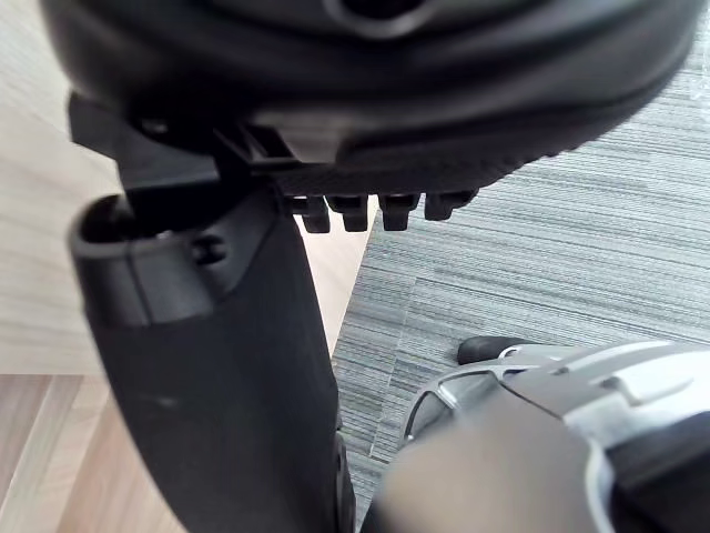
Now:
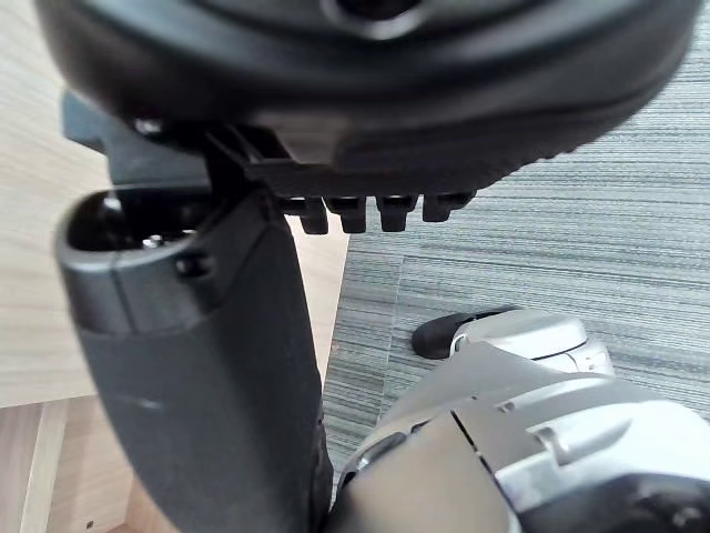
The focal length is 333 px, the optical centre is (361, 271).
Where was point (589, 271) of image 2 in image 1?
[598, 316]
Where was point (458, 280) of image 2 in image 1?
[470, 309]
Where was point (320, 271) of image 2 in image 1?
[335, 279]
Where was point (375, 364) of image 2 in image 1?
[374, 387]
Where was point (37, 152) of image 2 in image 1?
hidden
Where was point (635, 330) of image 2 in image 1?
hidden
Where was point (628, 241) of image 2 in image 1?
[636, 293]
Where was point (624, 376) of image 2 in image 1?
hidden
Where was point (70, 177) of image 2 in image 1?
hidden
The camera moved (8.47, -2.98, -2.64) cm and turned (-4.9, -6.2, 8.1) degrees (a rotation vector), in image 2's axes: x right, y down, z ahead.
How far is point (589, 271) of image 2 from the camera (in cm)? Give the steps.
Match in image 1: (598, 316)
Lens distortion: small
Without the rotation = (598, 316) rotated by (4.9, 6.2, -8.1) degrees = (658, 251)
Disparity in x = 658 − 589 = 69 px
Pixels from centre = 658 − 361 = 297 px
Depth = (focal length × move right − pixels from centre × move ahead) ÷ disparity = (333 × 8.47 − 297 × (-2.64)) ÷ 69 = (2820.51 − (-784.08)) ÷ 69 = 3604.59 ÷ 69 = 52.2 cm
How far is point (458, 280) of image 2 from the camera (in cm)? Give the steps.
Match in image 1: (470, 309)
Lens distortion: small
Without the rotation = (470, 309) rotated by (4.9, 6.2, -8.1) degrees = (513, 263)
Disparity in x = 513 − 458 = 55 px
Pixels from centre = 513 − 361 = 152 px
Depth = (focal length × move right − pixels from centre × move ahead) ÷ disparity = (333 × 8.47 − 152 × (-2.64)) ÷ 55 = (2820.51 − (-401.28)) ÷ 55 = 3221.79 ÷ 55 = 58.6 cm
